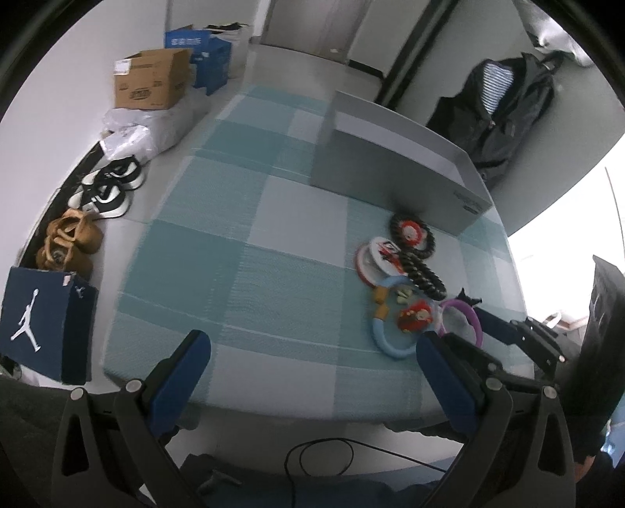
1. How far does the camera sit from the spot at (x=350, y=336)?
Estimated at 15.4 cm.
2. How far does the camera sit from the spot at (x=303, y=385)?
Estimated at 13.1 cm.
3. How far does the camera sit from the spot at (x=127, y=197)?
Estimated at 54.1 cm.
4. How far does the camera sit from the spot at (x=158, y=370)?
Estimated at 6.7 cm.
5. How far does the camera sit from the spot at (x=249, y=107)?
Estimated at 24.1 cm.
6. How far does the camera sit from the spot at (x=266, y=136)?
Estimated at 22.2 cm.
